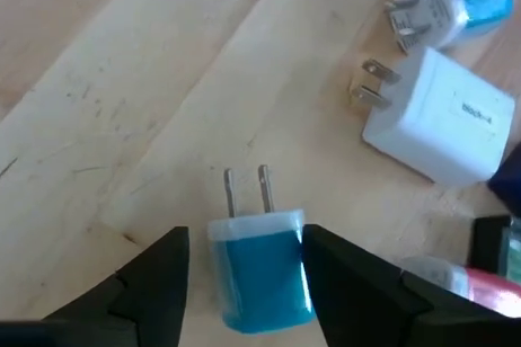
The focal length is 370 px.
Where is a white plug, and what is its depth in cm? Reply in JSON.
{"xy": [440, 117], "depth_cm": 13.4}
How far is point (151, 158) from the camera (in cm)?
13.6
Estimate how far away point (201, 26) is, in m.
0.150
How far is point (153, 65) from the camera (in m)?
0.143
